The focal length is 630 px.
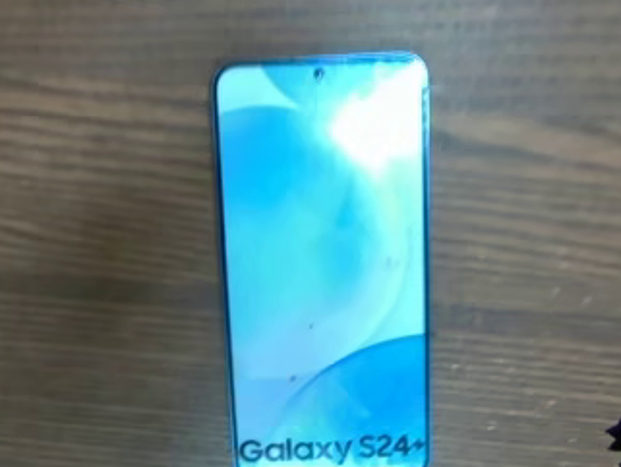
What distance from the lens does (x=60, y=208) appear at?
0.232m

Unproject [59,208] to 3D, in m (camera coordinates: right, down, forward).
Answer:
(-0.094, -0.009, 0.232)

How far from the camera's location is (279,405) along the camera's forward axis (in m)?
0.239

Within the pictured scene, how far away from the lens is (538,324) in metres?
0.246

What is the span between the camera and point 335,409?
0.240m

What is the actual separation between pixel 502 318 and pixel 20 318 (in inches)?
7.29

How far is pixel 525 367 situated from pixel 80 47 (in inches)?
8.14

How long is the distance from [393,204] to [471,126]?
4.1cm

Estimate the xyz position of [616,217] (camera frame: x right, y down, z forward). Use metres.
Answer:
(0.115, -0.006, 0.241)

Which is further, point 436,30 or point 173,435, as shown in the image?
point 173,435

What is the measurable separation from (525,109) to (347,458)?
5.78 inches

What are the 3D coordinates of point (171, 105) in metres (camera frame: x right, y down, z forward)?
(-0.051, -0.047, 0.227)

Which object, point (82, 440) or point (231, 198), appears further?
point (82, 440)

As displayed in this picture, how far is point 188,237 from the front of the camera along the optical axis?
0.235m

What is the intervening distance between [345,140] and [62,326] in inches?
5.05

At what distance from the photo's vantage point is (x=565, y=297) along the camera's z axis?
0.245 meters

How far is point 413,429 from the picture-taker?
24.1 cm

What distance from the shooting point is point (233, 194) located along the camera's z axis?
22.6 cm

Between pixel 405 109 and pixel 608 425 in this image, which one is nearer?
pixel 405 109

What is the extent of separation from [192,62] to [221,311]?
0.093 meters

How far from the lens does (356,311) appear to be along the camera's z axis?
0.767 ft
